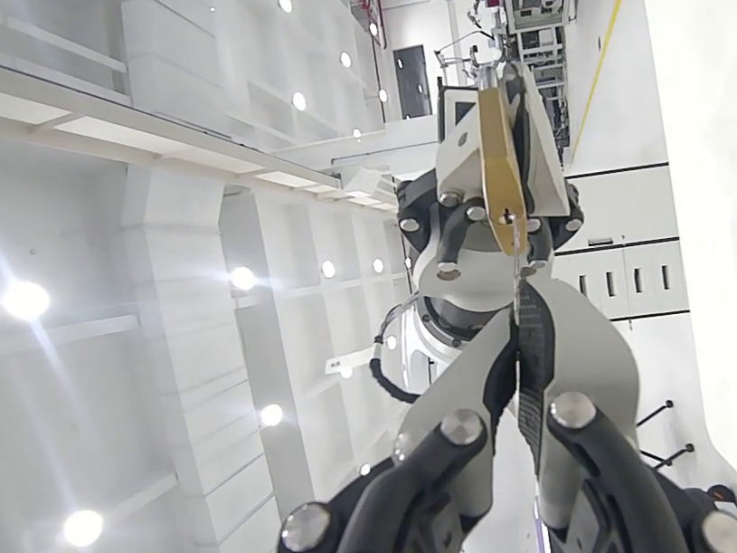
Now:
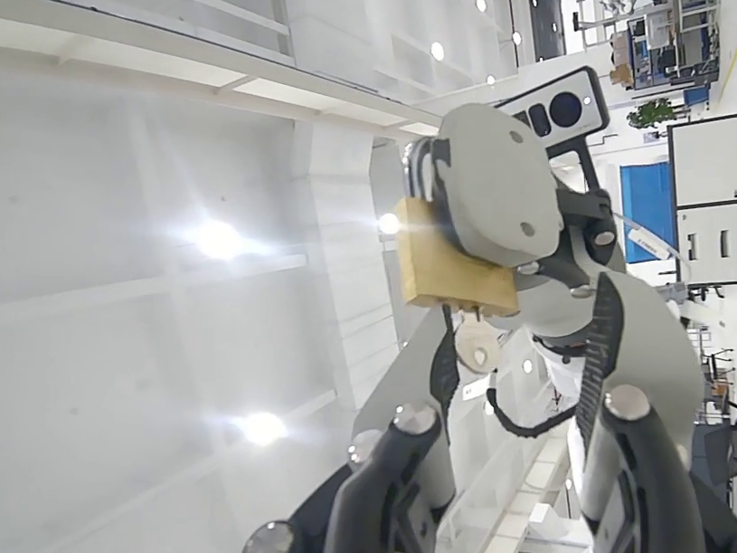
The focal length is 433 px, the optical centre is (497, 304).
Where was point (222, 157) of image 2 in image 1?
[36, 201]
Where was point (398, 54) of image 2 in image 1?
[255, 101]
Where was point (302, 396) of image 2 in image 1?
[133, 485]
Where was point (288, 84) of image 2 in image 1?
[123, 124]
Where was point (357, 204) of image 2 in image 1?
[204, 257]
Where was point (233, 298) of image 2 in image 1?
[44, 369]
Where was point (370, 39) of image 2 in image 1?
[222, 84]
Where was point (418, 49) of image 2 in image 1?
[277, 98]
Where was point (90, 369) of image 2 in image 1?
out of view
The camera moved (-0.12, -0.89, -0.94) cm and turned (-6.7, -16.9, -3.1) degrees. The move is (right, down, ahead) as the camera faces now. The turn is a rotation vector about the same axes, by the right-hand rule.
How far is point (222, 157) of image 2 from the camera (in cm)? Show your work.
Match in image 1: (36, 201)
Lens distortion: too large to triangulate
Estimated depth ≈ 359.8 cm
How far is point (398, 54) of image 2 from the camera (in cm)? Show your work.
Match in image 1: (255, 101)
Lens distortion: too large to triangulate
Estimated depth ≈ 485.2 cm
